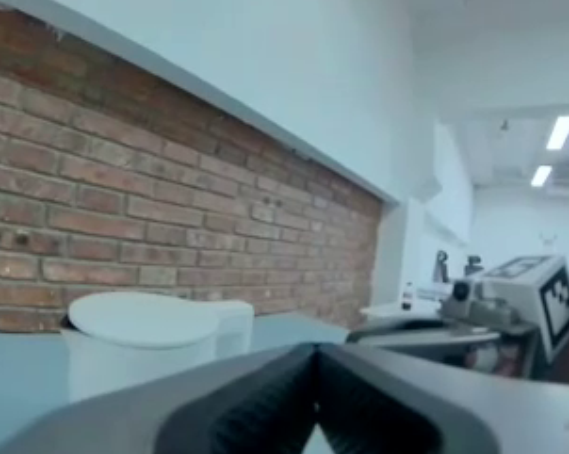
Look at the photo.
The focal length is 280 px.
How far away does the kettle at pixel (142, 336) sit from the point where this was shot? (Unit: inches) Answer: Maybe 7.7 in.
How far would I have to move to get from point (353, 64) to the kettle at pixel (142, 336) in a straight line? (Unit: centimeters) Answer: Looks like 140.5 cm.
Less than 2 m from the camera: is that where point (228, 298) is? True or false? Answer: True.
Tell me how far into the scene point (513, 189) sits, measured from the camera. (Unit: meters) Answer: Depth: 5.318 m.
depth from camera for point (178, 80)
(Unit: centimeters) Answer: Depth: 65.8 cm.
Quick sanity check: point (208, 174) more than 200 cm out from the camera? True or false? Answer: False.
